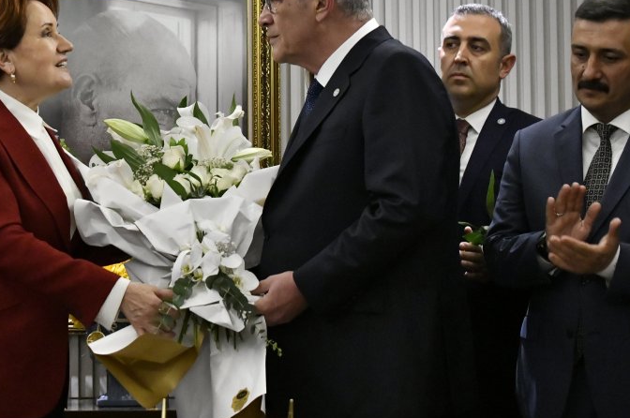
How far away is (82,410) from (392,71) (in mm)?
2198

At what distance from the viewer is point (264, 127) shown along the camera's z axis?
6585 millimetres

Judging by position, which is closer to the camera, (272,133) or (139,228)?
(139,228)

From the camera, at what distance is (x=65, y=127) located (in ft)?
21.3

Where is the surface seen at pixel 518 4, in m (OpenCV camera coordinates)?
(1.08, -1.10, 6.86)

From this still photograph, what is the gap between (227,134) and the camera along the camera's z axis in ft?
9.37

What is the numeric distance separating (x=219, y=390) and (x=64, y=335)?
18.3 inches

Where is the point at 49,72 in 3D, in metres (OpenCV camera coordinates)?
(-0.68, -0.35, 3.17)

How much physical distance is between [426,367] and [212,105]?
12.5 ft

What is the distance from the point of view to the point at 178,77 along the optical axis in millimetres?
6560

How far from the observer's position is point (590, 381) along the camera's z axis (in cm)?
324

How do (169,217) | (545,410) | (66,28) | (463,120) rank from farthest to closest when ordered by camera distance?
(66,28) → (463,120) → (545,410) → (169,217)

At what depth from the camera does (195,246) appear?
272cm

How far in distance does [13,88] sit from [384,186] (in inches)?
39.4

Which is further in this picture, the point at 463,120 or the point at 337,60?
the point at 463,120

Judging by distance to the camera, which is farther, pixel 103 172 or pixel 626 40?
pixel 626 40

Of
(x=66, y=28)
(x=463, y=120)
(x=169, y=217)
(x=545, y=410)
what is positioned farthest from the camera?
(x=66, y=28)

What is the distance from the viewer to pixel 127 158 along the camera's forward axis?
282 centimetres

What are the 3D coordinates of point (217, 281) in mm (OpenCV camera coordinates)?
(-211, 158, 2750)

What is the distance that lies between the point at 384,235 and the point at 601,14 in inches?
41.8

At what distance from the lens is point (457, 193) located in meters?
3.07

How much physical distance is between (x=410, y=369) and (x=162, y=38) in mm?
3971

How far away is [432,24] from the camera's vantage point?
6820 mm
